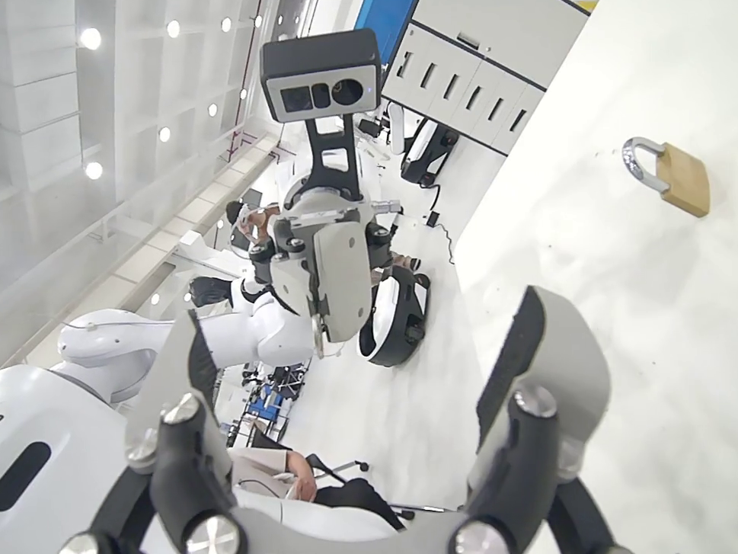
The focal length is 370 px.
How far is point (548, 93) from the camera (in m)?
0.493
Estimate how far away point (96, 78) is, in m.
3.605
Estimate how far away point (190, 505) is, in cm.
6.4
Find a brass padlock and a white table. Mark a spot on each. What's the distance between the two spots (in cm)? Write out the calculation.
Brass padlock: pixel (676, 178), depth ≈ 22.7 cm
White table: pixel (679, 373), depth ≈ 21.1 cm
Offset across the image ≈ 12.3 cm
Depth offset = 22.7 - 21.1 = 1.6 cm
Total distance = sqrt(offset across the image^2 + depth offset^2) = sqrt(12.3^2 + 1.6^2) = 12.4 cm
